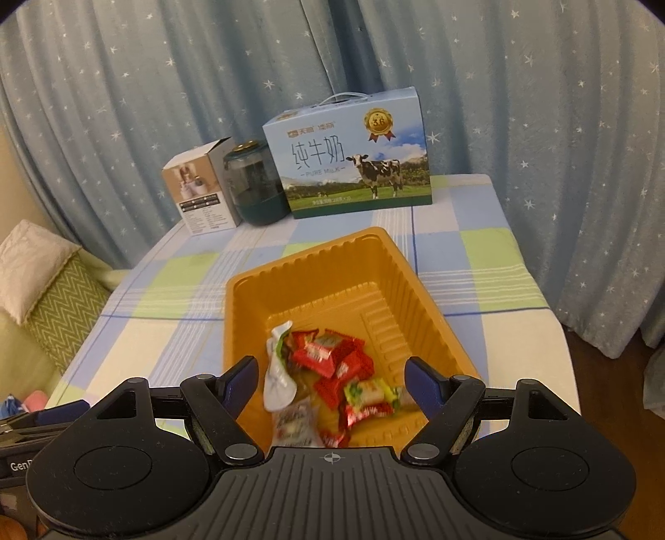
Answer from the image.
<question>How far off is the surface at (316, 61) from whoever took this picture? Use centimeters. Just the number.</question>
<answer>52</answer>
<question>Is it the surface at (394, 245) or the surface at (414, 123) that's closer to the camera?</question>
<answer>surface at (394, 245)</answer>
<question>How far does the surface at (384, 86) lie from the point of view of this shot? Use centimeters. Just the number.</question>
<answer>55</answer>
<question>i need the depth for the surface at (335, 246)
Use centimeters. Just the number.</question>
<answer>39</answer>
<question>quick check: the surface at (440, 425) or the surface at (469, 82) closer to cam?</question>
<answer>surface at (440, 425)</answer>
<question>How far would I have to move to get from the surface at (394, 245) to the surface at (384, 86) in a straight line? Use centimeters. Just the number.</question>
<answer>42</answer>
